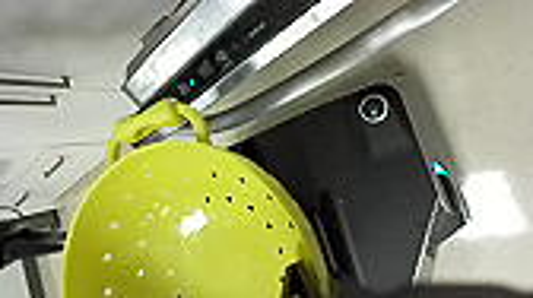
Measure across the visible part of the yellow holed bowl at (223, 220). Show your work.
Physical size ~ 12.4 cm
Endpoints: (74, 220), (306, 220)
Size in the image = 306 - 74 = 232 px
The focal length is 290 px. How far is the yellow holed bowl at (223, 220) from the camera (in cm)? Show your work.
Distance from the camera = focal length * physical size / size in the image = 290 * 12.4 / 232 = 15.5 cm
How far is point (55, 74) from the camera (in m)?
0.784
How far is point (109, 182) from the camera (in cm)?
15.4
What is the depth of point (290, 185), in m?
0.716
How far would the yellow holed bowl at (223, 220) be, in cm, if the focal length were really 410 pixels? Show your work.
Distance from the camera = focal length * physical size / size in the image = 410 * 12.4 / 232 = 21.9 cm
